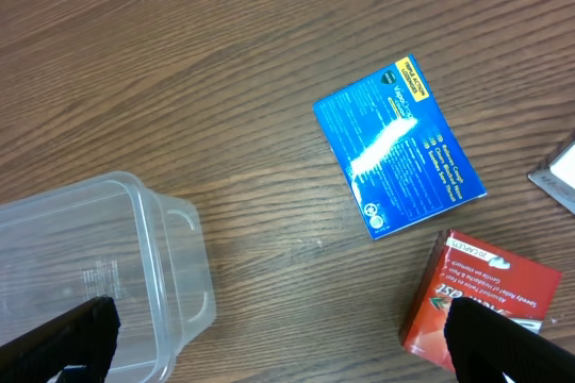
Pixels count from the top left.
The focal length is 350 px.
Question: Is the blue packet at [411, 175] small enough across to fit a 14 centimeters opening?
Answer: yes

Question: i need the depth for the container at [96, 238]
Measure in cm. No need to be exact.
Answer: Depth: 33 centimeters.

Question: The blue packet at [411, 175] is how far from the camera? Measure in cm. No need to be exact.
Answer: It's roughly 24 centimeters from the lens.

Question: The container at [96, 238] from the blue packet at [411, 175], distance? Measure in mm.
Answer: ~288 millimeters

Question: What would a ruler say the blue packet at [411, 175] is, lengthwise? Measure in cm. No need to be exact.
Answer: Maybe 11 centimeters.

